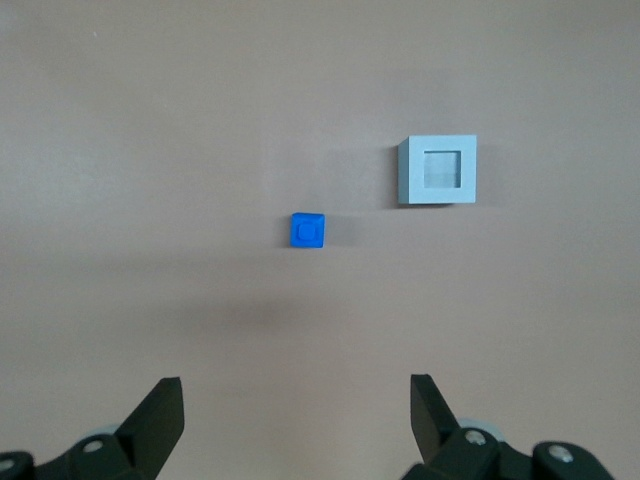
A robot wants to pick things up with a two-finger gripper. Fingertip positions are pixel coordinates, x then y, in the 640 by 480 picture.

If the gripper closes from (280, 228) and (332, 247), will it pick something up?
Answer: Yes

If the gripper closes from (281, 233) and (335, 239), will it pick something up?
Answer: Yes

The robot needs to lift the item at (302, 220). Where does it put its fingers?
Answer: [[285, 228], [331, 230]]

